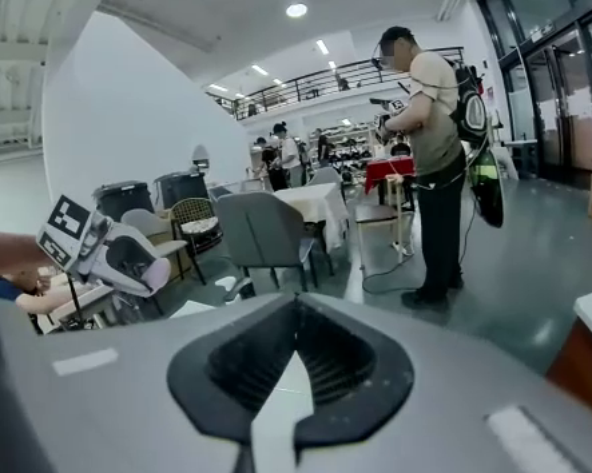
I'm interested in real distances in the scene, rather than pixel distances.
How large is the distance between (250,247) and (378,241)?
149.7 cm

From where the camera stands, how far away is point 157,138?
2451mm

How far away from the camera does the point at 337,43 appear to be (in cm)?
441.2

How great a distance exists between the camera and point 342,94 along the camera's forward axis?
15.505ft

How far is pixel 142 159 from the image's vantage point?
7.429 ft

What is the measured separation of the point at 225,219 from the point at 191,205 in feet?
5.172

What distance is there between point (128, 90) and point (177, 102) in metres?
0.936

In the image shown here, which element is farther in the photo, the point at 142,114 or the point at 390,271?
the point at 142,114

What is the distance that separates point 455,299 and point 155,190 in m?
3.434

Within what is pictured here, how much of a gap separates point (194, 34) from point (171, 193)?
6101mm

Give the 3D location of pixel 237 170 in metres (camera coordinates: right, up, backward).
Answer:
(-1.343, 1.463, -4.281)

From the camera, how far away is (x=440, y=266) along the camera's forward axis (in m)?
1.005

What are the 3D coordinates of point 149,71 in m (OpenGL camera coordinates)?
(-2.346, 2.423, -2.051)

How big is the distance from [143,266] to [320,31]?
7318 millimetres

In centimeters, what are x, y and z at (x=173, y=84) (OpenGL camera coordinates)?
(-217.2, 249.8, -252.7)

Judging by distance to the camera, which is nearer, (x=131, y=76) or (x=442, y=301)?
(x=442, y=301)

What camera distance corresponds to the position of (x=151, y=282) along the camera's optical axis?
28.5 cm

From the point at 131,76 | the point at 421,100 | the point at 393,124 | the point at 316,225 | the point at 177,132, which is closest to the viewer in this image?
the point at 421,100

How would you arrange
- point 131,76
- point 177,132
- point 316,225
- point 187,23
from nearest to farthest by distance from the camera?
1. point 316,225
2. point 131,76
3. point 177,132
4. point 187,23

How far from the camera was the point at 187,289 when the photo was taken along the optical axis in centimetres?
173.4

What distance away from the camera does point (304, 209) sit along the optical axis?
4.669ft

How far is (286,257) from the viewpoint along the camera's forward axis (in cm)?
99.6

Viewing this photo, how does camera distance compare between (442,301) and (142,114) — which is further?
(142,114)
